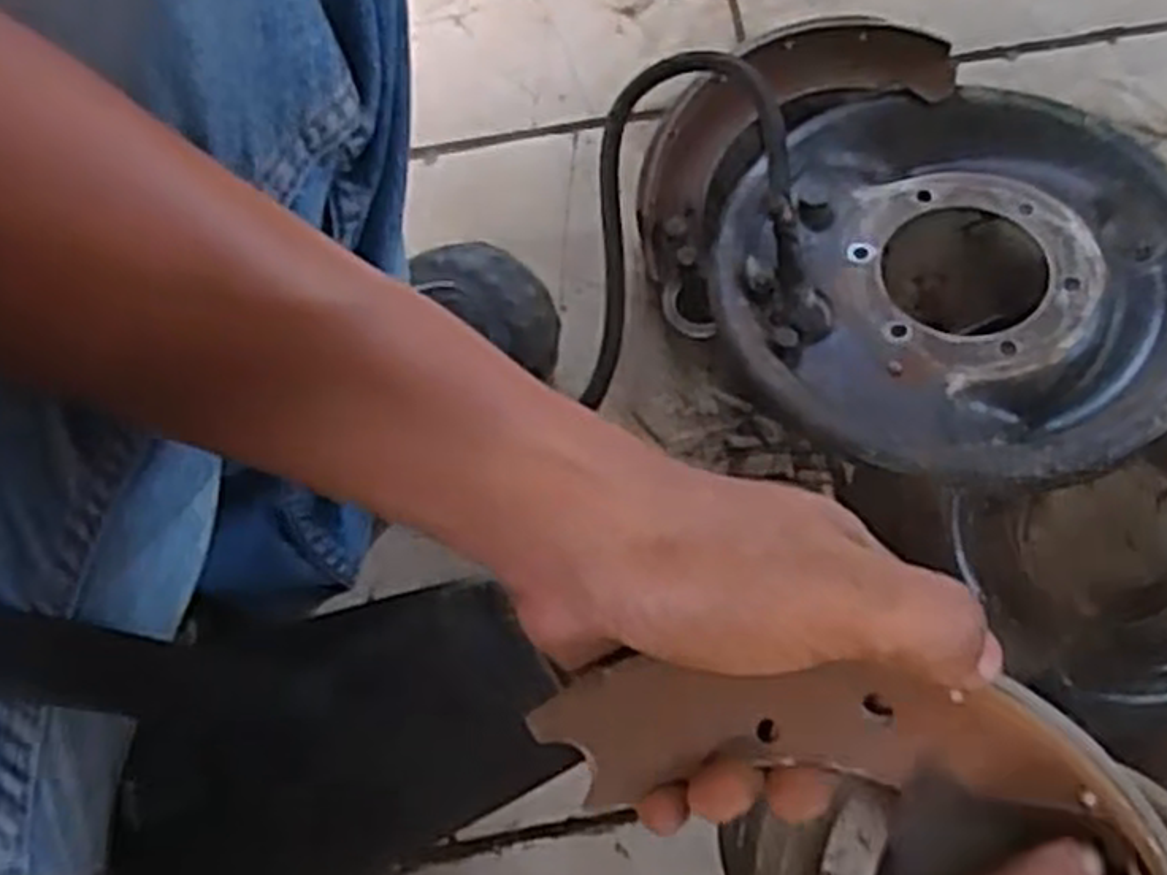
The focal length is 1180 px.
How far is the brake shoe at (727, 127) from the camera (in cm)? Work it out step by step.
Edges: (946, 41), (666, 320)
Actual span parallel to the image plane ≈ 24.1 cm
Span in the image = sqrt((946 - 666)^2 + (320 - 41)^2) = 395 px
Distance from the camera = focal length * actual span / span in the image = 1180 * 24.1 / 395 = 72.0 cm
